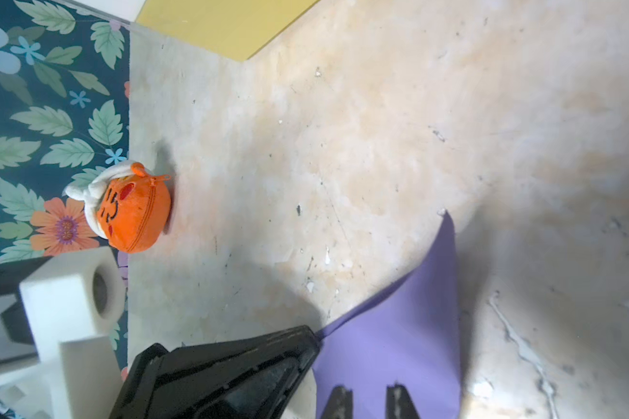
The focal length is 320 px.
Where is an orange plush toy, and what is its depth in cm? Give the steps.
Pixel: (127, 196)
Endpoints: (91, 229), (165, 175)
Span in pixels = √((165 − 91)² + (229 − 175)²) = 92 px
Physical span ≈ 10.4 cm
Distance = focal length × physical span ÷ span in pixels = 320 × 10.4 ÷ 92 = 36.2 cm
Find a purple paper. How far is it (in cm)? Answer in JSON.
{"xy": [393, 341], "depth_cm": 15.5}
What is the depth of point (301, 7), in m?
0.202
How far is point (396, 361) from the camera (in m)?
0.154
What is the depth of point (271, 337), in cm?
18.1
